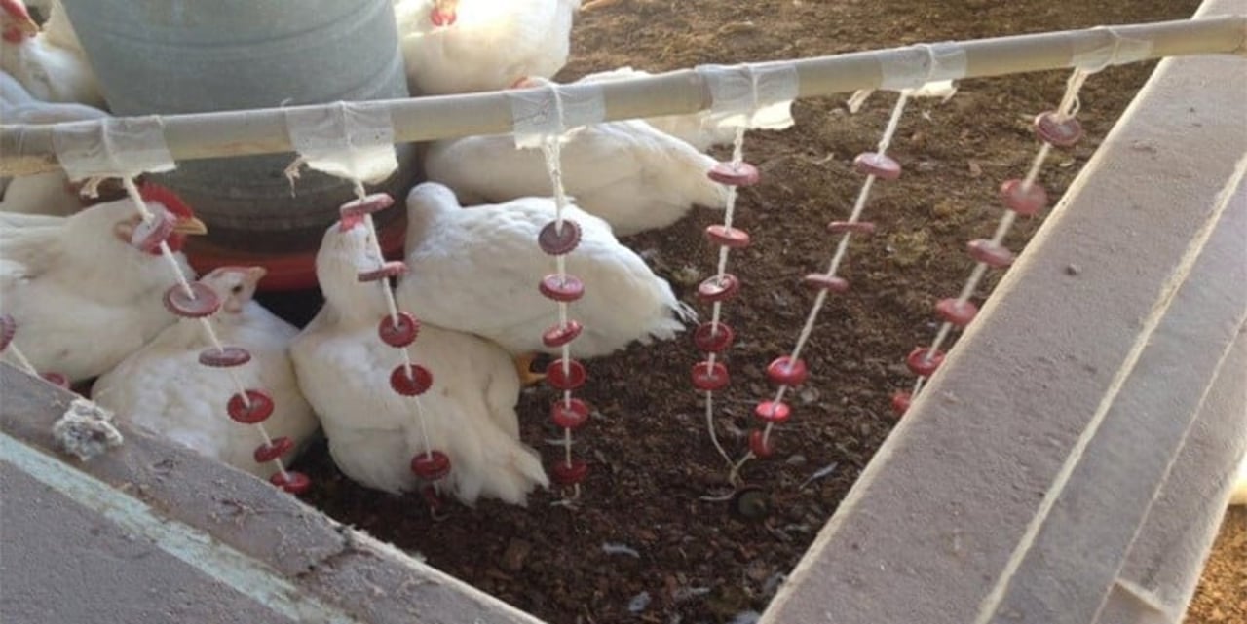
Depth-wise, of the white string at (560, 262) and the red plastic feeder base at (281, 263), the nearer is the white string.
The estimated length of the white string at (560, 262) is 0.31 m.
